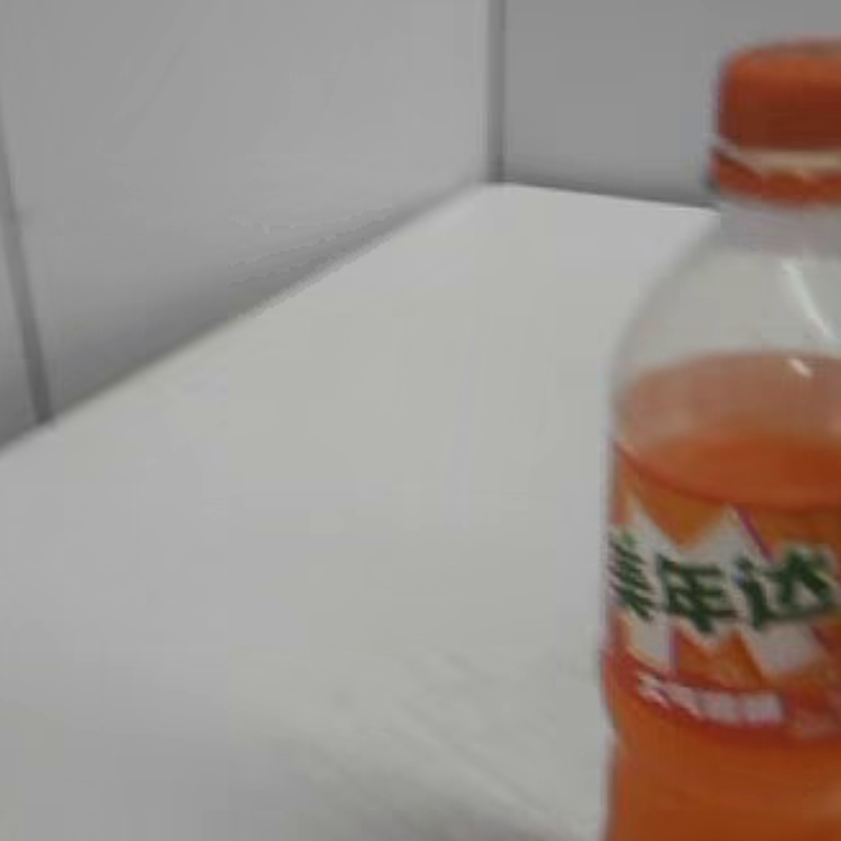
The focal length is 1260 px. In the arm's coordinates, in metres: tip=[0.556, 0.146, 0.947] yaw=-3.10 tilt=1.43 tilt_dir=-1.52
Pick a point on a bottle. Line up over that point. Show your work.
Bottle: at (767, 596)
Going straight down, the gripper lands: below the image
Offset right in the image: about 0.058 m
Offset up in the image: about 0.085 m
Image right, in the arm's axes = (cos(yaw), sin(yaw)) = (cos(-3.10), sin(-3.10)) = (-0.999, -0.042)
Image up, in the arm's axes = (-sin(yaw), cos(yaw)) = (0.042, -0.999)
Move = offset right * image right + offset up * image up = 0.058 * (-0.999, -0.042) + 0.085 * (0.042, -0.999) = (-0.054, -0.087) m
New position = tip + move = (0.556, 0.146) + (-0.054, -0.087) = (0.502, 0.059) m
Length of the move = sqrt((-0.054)^2 + (-0.087)^2) = 0.102 m
Lined up already (within 0.02 m)? 0.102 >= 0.02, so no
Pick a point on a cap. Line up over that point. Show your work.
Cap: at (808, 96)
Going straight down, the gripper lands: below the image
Offset right in the image: about 0.063 m
Offset up in the image: about 0.106 m
Image right, in the arm's axes = (cos(yaw), sin(yaw)) = (cos(-3.10), sin(-3.10)) = (-0.999, -0.042)
Image up, in the arm's axes = (-sin(yaw), cos(yaw)) = (0.042, -0.999)
Move = offset right * image right + offset up * image up = 0.063 * (-0.999, -0.042) + 0.106 * (0.042, -0.999) = (-0.058, -0.109) m
New position = tip + move = (0.556, 0.146) + (-0.058, -0.109) = (0.498, 0.037) m
Length of the move = sqrt((-0.058)^2 + (-0.109)^2) = 0.123 m
Lined up already (within 0.02 m)? 0.123 >= 0.02, so no
